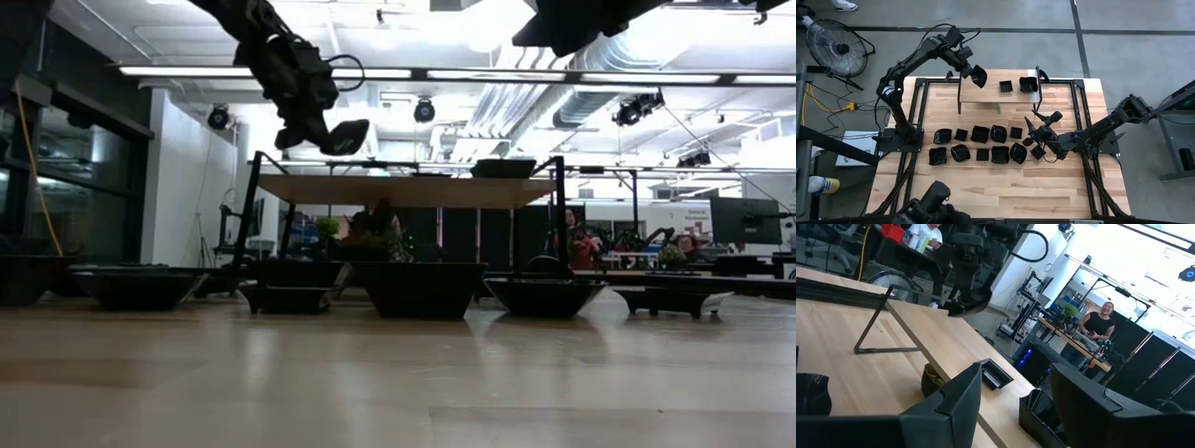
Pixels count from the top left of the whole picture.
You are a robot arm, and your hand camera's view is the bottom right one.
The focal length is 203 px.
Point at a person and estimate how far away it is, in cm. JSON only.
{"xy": [1102, 323], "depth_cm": 335.2}
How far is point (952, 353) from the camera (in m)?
0.36
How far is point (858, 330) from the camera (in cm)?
49.1
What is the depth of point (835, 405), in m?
0.32
